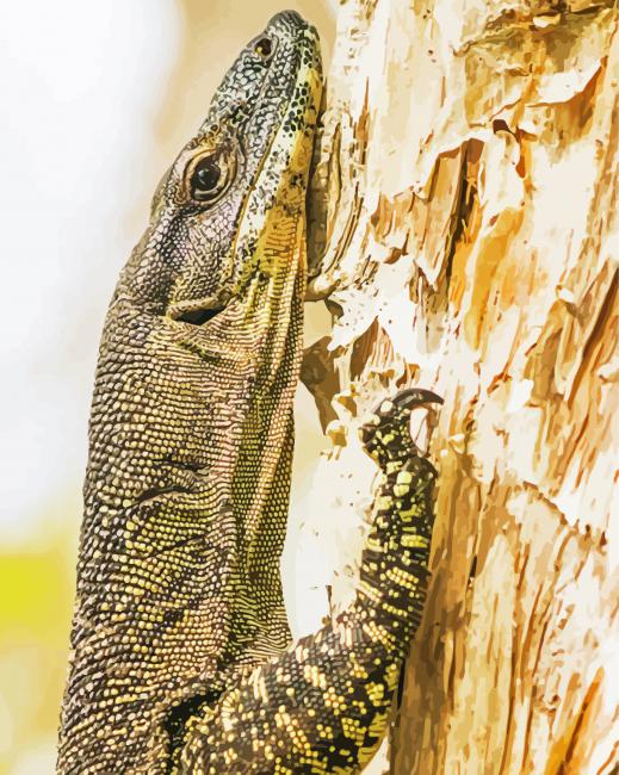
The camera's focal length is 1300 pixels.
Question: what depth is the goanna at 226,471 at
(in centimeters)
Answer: 38.5 cm

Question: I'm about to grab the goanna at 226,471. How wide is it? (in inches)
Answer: 3.9 in

